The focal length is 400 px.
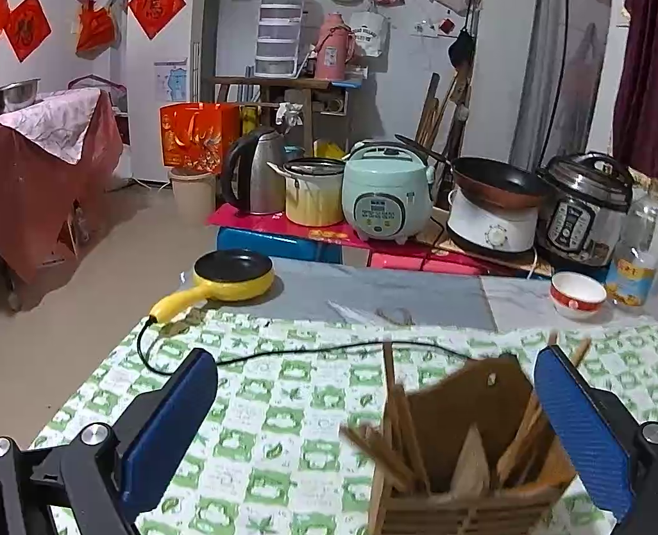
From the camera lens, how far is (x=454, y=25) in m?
1.906

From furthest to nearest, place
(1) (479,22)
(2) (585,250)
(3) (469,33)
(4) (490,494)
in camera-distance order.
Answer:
(3) (469,33), (1) (479,22), (2) (585,250), (4) (490,494)

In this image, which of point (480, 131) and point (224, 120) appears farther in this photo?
point (480, 131)

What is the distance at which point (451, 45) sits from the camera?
6.479 ft

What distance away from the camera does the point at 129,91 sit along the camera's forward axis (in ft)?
6.986

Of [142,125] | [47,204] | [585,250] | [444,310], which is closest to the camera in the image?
[444,310]

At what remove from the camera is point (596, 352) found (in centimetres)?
54.3

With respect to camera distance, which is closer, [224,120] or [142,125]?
[224,120]

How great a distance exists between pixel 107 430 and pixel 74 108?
1744mm

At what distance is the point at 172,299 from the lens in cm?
57.9

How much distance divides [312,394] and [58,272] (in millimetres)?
1625

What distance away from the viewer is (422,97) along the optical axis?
218.5 cm

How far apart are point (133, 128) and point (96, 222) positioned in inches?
29.60

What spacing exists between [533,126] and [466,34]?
0.665 m

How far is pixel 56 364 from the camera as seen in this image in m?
1.078

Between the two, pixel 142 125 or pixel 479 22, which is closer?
pixel 479 22

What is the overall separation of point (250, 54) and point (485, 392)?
2.494 m

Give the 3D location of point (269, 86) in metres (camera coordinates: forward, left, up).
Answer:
(1.909, 0.332, 0.937)

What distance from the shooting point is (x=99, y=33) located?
2031 millimetres

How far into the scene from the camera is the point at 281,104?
187.9 cm

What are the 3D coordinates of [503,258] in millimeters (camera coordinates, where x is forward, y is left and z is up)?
(854, -402, 18)

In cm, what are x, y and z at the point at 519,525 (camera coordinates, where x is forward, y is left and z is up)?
(24.8, -14.7, -21.9)

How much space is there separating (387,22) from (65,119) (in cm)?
179.4
